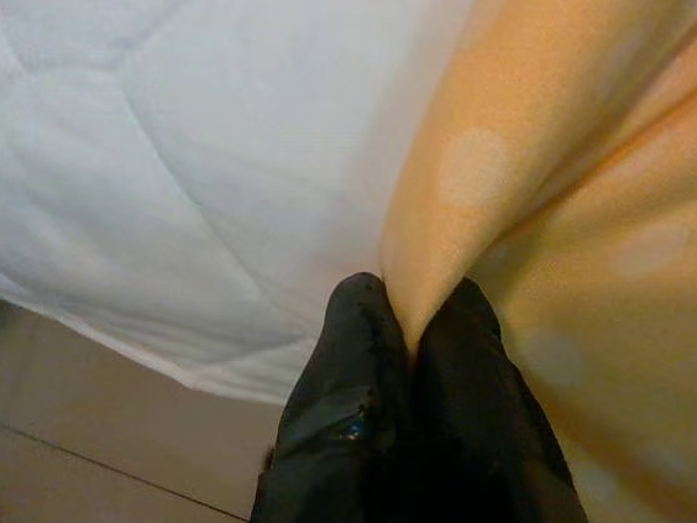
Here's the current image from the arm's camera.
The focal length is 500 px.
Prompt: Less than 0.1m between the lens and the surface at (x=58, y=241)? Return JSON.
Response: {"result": false}

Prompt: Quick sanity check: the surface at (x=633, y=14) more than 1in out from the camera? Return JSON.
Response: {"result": true}

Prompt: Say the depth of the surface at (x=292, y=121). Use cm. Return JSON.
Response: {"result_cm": 9.8}

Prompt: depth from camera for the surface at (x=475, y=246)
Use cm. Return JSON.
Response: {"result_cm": 7.1}

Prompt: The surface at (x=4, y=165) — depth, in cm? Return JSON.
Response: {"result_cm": 13.4}

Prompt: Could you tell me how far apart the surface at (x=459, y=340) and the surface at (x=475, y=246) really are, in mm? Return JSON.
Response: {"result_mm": 14}

